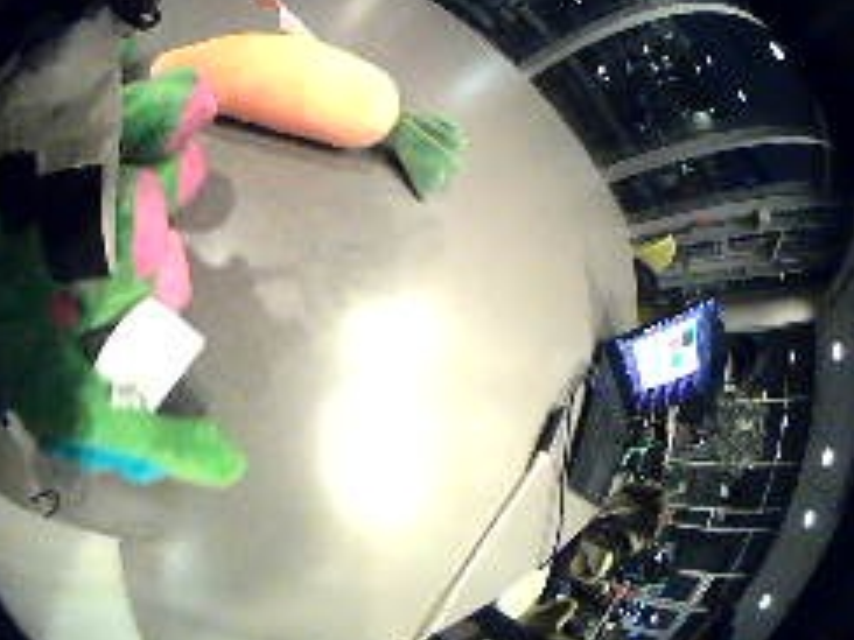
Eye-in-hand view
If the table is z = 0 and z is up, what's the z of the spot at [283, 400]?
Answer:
0 mm
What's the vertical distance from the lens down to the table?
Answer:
153 mm
